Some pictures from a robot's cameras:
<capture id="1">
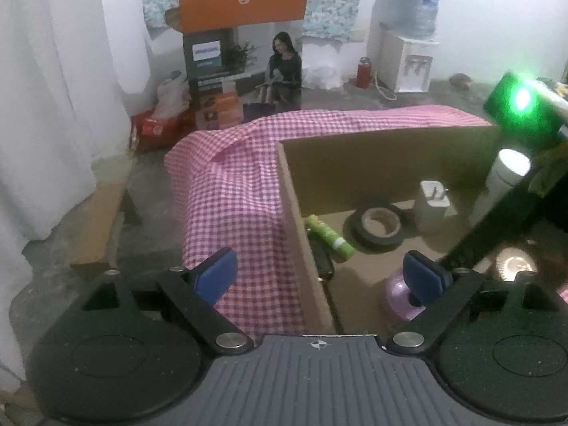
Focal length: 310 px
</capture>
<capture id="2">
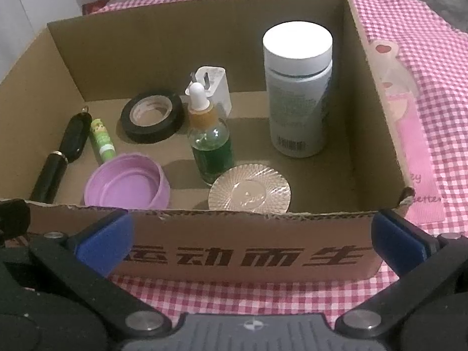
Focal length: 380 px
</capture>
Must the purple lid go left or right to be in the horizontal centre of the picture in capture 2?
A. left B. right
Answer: B
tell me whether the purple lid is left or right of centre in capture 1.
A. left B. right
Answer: B
